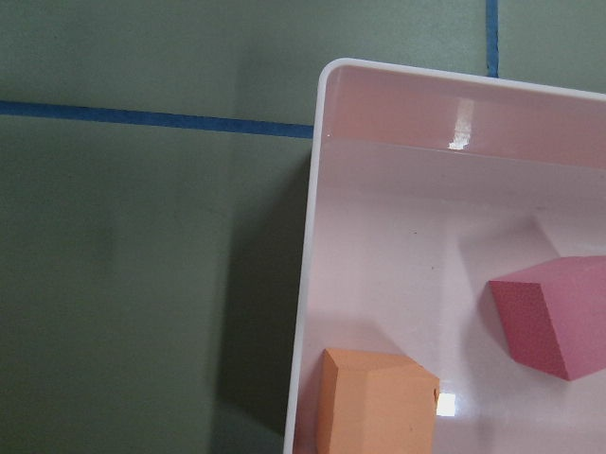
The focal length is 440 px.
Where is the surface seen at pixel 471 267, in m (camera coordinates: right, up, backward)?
(0.124, -0.028, -0.327)

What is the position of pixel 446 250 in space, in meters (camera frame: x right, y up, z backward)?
(0.106, -0.015, -0.327)

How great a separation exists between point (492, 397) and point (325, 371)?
12.8cm

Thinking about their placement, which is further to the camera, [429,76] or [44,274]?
[44,274]

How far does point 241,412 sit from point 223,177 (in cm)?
16.7

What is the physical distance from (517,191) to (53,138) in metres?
0.34

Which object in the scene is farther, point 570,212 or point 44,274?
point 570,212

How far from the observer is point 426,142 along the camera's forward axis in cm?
32.3

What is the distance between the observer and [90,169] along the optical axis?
31.5 centimetres

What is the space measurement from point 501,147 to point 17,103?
1.146 feet

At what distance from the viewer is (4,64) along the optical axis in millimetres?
318

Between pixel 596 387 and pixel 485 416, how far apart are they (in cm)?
8.8

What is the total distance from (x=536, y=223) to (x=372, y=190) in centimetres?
12.8

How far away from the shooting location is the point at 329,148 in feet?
1.07

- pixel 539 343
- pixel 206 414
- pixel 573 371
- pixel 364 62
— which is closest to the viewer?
pixel 364 62

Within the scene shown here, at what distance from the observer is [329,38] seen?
0.34 meters

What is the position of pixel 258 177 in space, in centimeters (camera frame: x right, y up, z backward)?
(-3.3, 3.8, -32.3)

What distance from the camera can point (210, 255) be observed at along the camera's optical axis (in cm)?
31.5

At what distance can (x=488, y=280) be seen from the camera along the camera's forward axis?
327mm

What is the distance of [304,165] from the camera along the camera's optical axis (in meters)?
0.33

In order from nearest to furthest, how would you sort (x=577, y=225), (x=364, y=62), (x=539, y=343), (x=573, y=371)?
(x=364, y=62) → (x=573, y=371) → (x=539, y=343) → (x=577, y=225)

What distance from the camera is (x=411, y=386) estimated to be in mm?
258

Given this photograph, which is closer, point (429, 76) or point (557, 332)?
point (429, 76)
